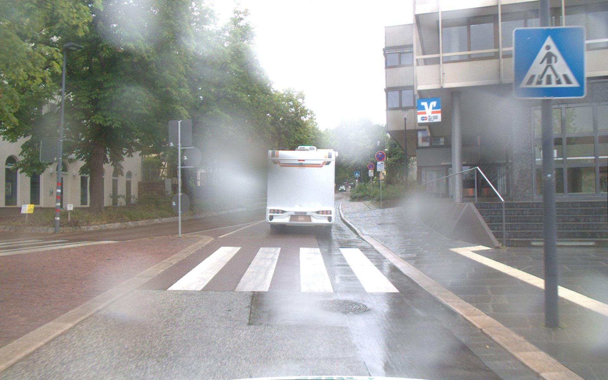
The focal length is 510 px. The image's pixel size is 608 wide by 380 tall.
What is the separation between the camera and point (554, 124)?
58.9ft

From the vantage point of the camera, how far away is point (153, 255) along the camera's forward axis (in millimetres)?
11560

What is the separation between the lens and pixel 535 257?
9601 mm

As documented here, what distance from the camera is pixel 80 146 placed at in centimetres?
2164

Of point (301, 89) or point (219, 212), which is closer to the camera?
point (219, 212)

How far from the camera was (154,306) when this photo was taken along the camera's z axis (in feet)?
21.7

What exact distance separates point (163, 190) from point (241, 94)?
11979 mm

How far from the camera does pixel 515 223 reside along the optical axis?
12.3m

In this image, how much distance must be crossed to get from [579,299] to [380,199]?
2591cm

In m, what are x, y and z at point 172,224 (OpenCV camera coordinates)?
(-5.83, 1.54, 21.81)

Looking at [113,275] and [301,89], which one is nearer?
[113,275]

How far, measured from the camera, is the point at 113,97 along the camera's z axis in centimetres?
1942

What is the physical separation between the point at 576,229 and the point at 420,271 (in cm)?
495

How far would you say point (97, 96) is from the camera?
64.0 feet

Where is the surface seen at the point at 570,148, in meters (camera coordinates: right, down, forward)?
(9.11, -1.28, 17.80)

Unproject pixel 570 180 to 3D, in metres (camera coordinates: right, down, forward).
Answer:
(10.45, -0.25, 20.46)

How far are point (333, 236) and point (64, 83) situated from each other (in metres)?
10.7

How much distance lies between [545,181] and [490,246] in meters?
8.63

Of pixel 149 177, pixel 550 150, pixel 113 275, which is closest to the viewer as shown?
pixel 113 275

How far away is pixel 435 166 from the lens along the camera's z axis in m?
43.3

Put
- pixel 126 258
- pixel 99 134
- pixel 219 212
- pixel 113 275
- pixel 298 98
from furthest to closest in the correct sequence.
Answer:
1. pixel 298 98
2. pixel 219 212
3. pixel 99 134
4. pixel 126 258
5. pixel 113 275

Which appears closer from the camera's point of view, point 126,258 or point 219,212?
point 126,258

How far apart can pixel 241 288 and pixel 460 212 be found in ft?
27.7
